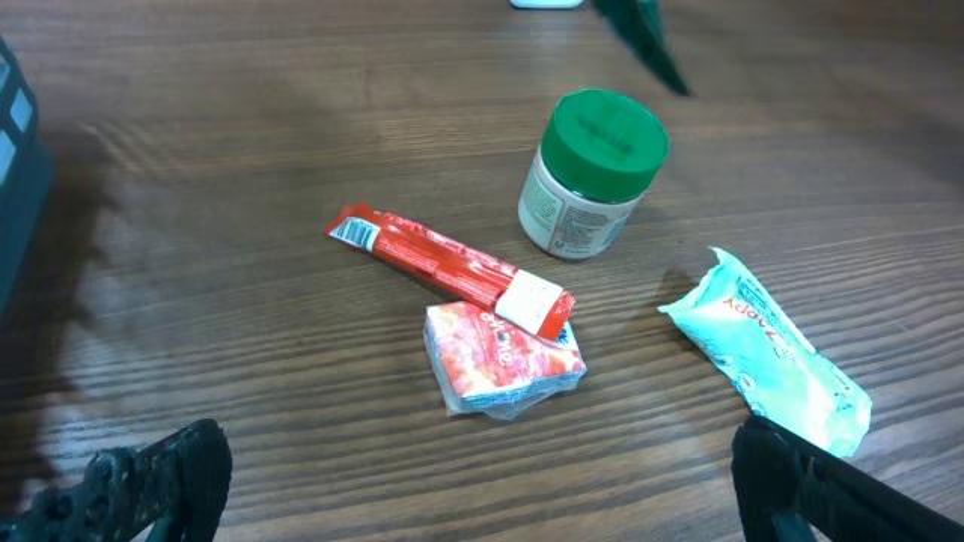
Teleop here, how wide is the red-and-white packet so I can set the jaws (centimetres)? 2.5 centimeters
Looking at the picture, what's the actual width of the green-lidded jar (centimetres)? 6.2 centimeters
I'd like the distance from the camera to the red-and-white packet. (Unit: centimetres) 25.1 centimeters
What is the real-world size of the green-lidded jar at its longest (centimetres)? 10.0 centimeters
